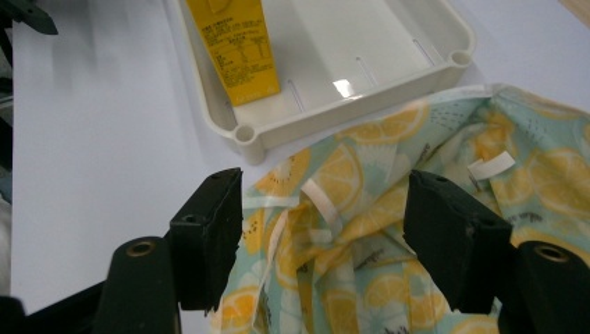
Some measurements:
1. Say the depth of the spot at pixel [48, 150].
The depth is 247 millimeters.
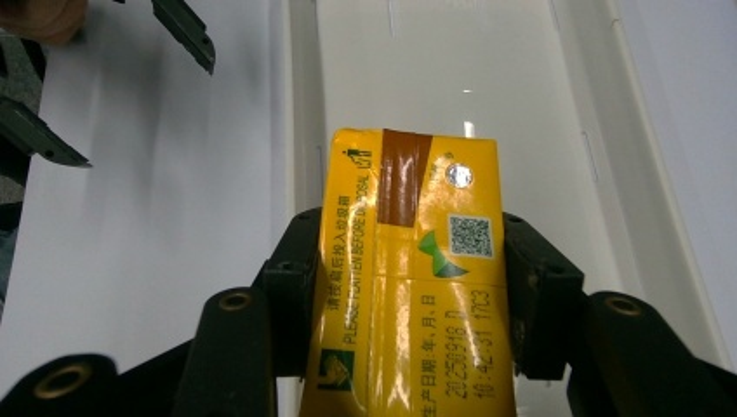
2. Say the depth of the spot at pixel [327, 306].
The depth is 77 millimeters.
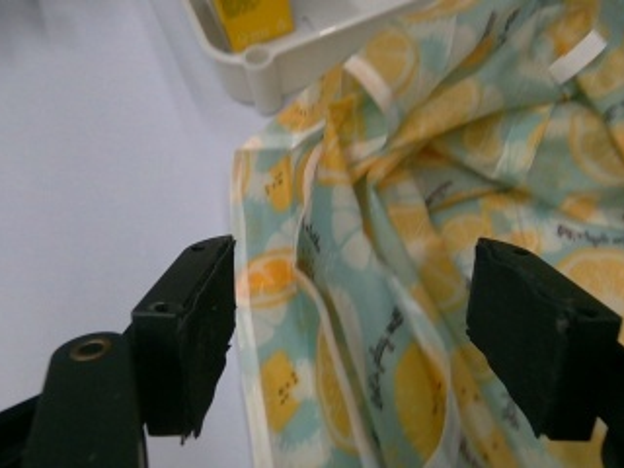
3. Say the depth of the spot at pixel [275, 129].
The depth is 210 millimeters.
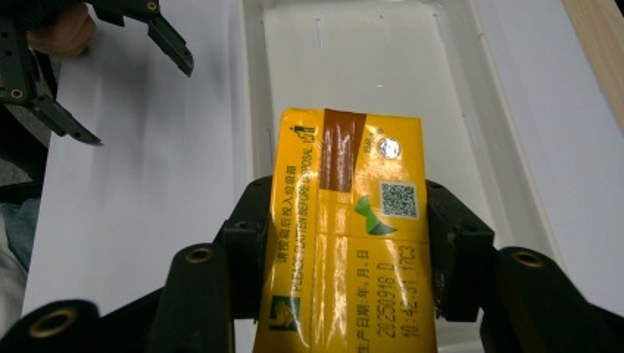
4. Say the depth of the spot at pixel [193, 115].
The depth is 277 millimeters.
